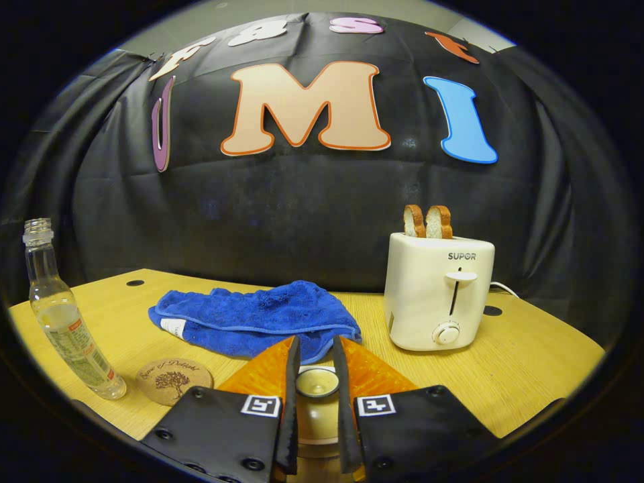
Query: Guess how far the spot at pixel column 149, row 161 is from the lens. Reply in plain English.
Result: From the viewpoint of this photo, the spot at pixel column 149, row 161 is 45.2 centimetres away.
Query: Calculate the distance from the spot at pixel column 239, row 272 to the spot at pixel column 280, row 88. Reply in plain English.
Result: The actual distance between the spot at pixel column 239, row 272 and the spot at pixel column 280, row 88 is close to 54.2 centimetres.
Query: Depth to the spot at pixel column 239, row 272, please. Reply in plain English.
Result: Along the camera's viewing axis, the spot at pixel column 239, row 272 is 52.1 centimetres out.
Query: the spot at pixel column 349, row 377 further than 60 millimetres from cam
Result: Yes.
